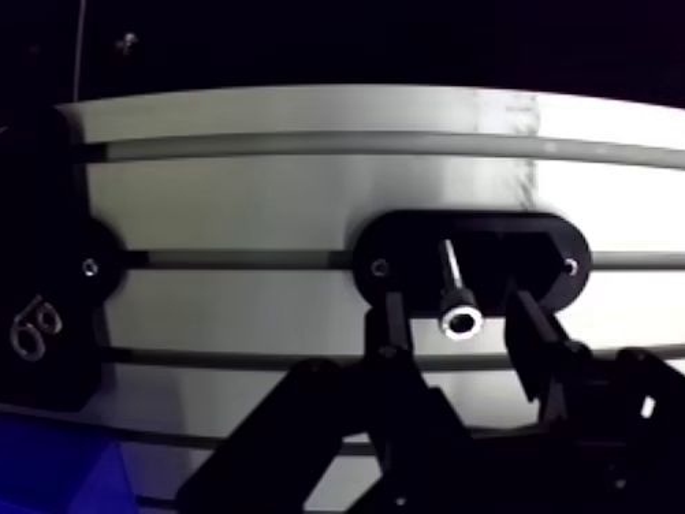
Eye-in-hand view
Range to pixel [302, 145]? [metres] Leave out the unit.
0.218
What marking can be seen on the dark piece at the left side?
It has a light-coloured marking that looks like two rounded digits, possibly a 6 or 9 shape.
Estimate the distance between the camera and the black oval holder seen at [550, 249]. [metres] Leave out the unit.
0.209
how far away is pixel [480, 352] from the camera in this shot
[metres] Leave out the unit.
0.234
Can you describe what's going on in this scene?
Dark gripper fingers reach in from the bottom toward a screw-like metal piece with a round, hollow-centred head, in front of a black rounded plate. The plate sits on a pale metallic surface with long grooves running across it. The background at the top is very dark, and there is a blue patch in the lower left corner.
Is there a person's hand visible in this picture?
No, there is no hand in view.
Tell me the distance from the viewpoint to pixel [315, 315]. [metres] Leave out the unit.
0.233
